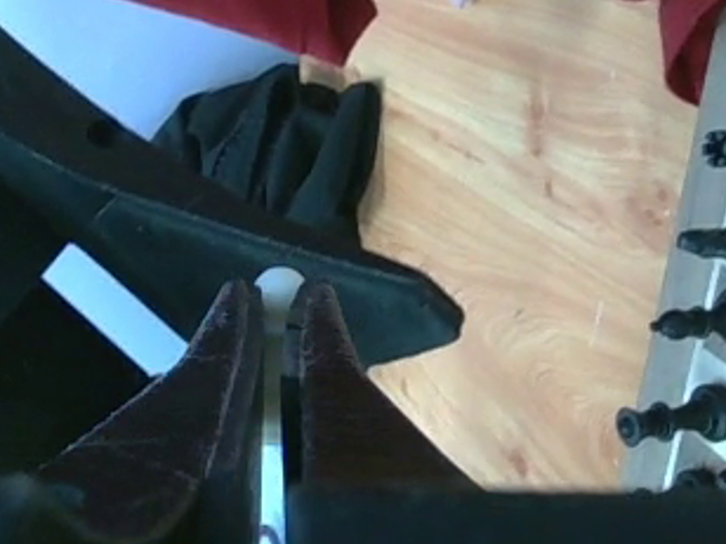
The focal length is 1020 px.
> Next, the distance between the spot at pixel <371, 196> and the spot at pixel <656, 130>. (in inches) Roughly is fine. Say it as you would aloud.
Eleven inches
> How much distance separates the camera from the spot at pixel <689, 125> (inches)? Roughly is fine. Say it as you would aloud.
Fifteen inches
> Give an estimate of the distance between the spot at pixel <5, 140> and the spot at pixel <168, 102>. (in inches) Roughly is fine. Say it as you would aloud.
Twenty-three inches
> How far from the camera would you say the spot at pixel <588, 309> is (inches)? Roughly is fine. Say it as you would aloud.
Eighteen inches
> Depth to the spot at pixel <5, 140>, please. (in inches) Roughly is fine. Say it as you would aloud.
Eight inches
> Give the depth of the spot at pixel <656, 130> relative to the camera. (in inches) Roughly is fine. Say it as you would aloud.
Sixteen inches
